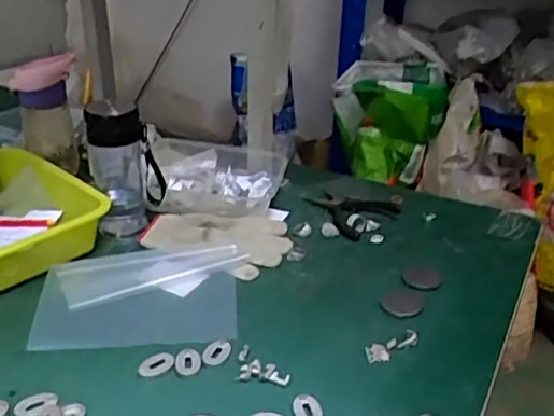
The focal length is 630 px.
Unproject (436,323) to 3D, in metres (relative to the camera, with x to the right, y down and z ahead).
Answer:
(0.184, 0.133, 0.722)

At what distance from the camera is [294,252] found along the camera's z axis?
864 mm

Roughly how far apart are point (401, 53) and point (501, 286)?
1.536m

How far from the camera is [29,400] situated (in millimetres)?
613

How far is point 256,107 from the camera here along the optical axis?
3.689 feet

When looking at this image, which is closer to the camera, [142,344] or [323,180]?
[142,344]

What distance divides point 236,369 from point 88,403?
145 mm

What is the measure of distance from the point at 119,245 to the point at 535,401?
1.333 meters

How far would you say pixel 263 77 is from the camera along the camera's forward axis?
1014mm

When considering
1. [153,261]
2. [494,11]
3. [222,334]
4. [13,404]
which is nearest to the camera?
[13,404]

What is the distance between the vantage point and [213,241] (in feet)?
2.838

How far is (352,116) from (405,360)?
4.706 ft

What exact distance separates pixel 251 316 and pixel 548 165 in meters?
1.323

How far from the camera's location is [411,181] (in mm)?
1988

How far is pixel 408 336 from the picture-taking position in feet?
2.313

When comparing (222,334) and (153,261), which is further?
(153,261)

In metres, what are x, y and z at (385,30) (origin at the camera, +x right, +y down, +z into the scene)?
(0.365, -0.594, 2.110)

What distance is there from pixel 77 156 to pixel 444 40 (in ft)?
4.767

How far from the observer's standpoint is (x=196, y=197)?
3.066 feet

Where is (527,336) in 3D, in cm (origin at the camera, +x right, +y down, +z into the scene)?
(70.5, 36.2, 174.9)

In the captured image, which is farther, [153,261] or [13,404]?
[153,261]

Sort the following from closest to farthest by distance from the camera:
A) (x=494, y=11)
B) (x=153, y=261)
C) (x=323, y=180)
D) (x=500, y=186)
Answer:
(x=153, y=261)
(x=323, y=180)
(x=500, y=186)
(x=494, y=11)

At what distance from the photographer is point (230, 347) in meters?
0.679
